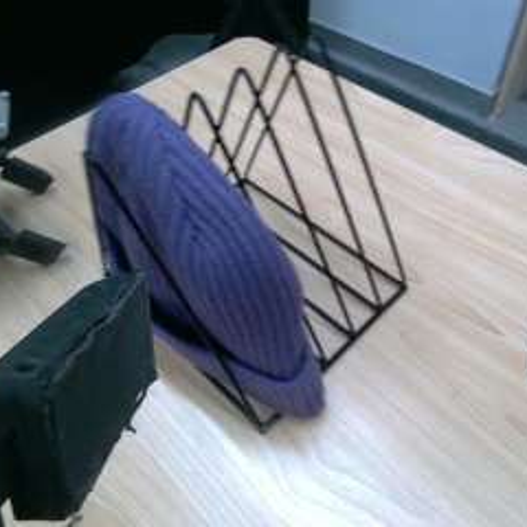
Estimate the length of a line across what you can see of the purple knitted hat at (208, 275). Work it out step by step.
Physical size ≈ 20.9 cm
Edge pixels: (92, 121), (314, 414)
Size in pixels = sqrt((314 - 92)^2 + (414 - 121)^2) = 368 px
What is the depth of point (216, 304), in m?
0.243
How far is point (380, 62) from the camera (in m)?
1.636
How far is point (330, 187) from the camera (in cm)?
45.4
